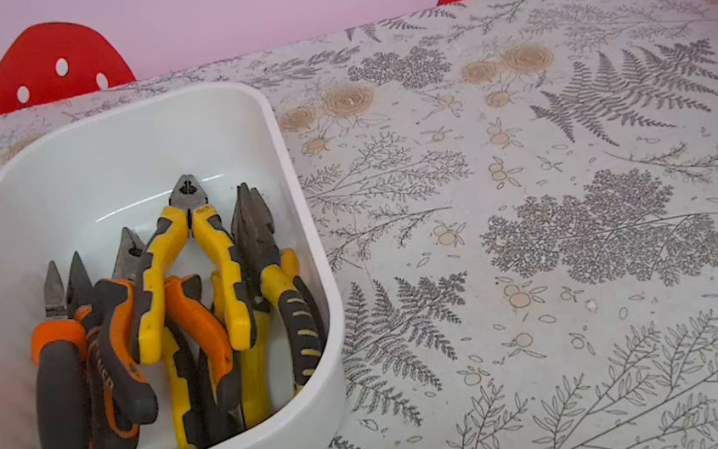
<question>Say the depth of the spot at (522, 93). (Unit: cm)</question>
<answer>41.3 cm</answer>
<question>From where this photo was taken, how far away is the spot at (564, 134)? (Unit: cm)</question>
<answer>37.3 cm</answer>
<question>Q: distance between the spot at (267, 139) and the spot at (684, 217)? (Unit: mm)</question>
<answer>241 mm</answer>
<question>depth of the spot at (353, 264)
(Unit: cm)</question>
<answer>33.5 cm</answer>
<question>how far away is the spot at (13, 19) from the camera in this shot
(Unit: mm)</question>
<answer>494 mm</answer>
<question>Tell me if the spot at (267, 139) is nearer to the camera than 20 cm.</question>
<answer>nope</answer>
